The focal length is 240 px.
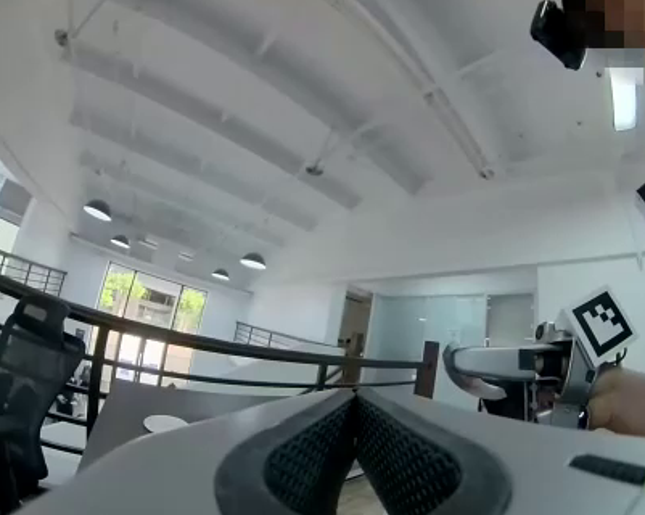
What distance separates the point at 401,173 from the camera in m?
3.521

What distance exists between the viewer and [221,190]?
503.3 cm

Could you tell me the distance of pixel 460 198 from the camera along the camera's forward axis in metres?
3.156

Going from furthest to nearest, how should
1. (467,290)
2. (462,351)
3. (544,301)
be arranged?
(467,290) > (544,301) > (462,351)

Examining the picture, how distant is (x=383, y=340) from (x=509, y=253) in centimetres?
393.8

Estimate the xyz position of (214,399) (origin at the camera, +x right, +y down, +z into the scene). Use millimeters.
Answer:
(-585, 736, 1138)

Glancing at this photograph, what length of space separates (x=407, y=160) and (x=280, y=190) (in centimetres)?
266.1

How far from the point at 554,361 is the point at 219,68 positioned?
12.712 feet

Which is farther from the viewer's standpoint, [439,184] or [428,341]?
[439,184]

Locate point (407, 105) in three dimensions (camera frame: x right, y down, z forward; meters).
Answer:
(0.877, -1.668, 2.304)

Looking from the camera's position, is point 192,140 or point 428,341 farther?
point 192,140

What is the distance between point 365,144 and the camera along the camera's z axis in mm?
3156

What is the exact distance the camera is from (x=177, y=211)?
20.348 ft

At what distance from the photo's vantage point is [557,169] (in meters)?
2.147

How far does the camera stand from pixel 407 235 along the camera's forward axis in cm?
372.6

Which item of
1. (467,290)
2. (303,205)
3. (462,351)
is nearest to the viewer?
(462,351)

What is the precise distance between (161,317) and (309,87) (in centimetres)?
745.9

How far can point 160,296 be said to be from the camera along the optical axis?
22.851ft

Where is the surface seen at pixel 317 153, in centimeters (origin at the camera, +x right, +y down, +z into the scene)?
(-10.6, -171.3, 388.3)

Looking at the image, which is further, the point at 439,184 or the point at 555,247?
the point at 439,184

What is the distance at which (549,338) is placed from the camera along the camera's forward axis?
0.169 meters

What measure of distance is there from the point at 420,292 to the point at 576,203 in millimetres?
3674

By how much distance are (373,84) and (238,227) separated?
5.062 metres
